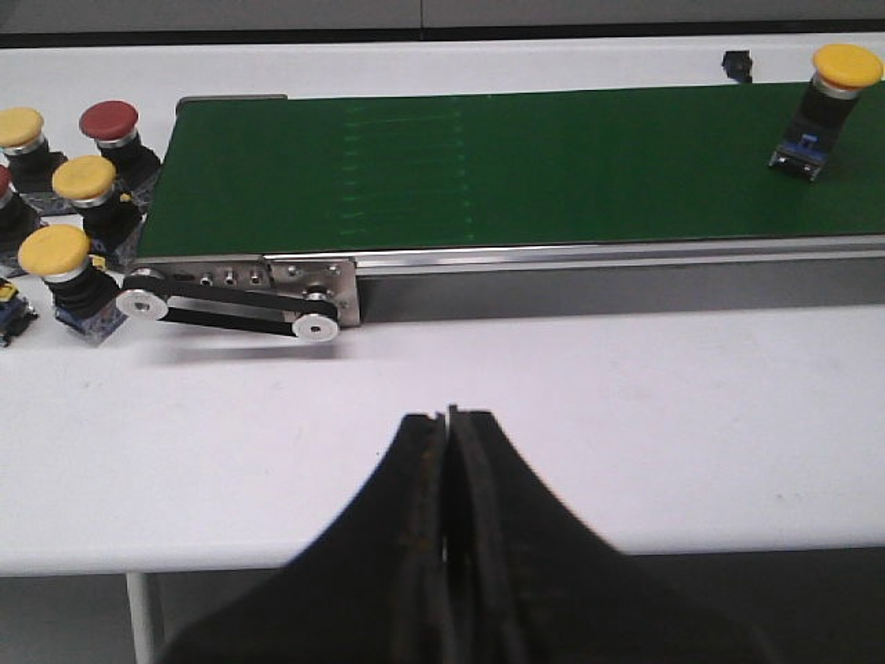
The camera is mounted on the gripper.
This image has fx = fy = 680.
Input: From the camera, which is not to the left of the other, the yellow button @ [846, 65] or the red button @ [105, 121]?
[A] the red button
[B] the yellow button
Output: B
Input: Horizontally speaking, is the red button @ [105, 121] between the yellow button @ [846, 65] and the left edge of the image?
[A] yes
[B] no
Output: A
